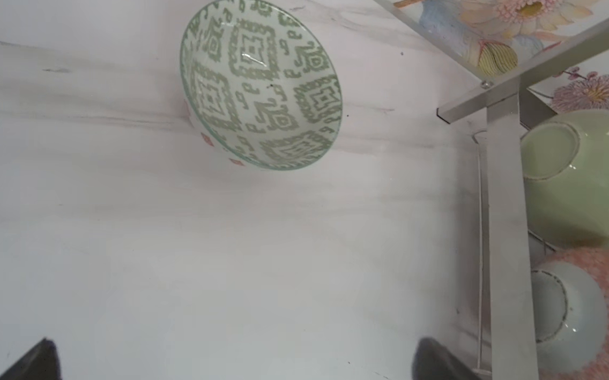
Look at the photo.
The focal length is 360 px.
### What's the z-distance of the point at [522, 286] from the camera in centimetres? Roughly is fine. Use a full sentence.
By my estimate, the point at [522, 286] is 30 centimetres from the camera.

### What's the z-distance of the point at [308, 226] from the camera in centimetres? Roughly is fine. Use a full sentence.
By my estimate, the point at [308, 226] is 29 centimetres from the camera.

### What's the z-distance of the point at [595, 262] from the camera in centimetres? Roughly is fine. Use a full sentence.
By my estimate, the point at [595, 262] is 28 centimetres from the camera.

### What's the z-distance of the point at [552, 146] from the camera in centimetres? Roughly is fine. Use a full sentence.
By my estimate, the point at [552, 146] is 33 centimetres from the camera.

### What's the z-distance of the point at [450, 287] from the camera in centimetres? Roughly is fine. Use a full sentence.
By my estimate, the point at [450, 287] is 36 centimetres from the camera.

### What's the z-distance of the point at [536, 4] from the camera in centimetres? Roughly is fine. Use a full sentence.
By my estimate, the point at [536, 4] is 46 centimetres from the camera.

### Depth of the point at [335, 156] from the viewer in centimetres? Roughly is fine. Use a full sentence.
Along the camera's viewing axis, the point at [335, 156] is 32 centimetres out.

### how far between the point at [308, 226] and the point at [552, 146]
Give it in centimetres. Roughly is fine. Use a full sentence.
The real-world distance between the point at [308, 226] and the point at [552, 146] is approximately 21 centimetres.

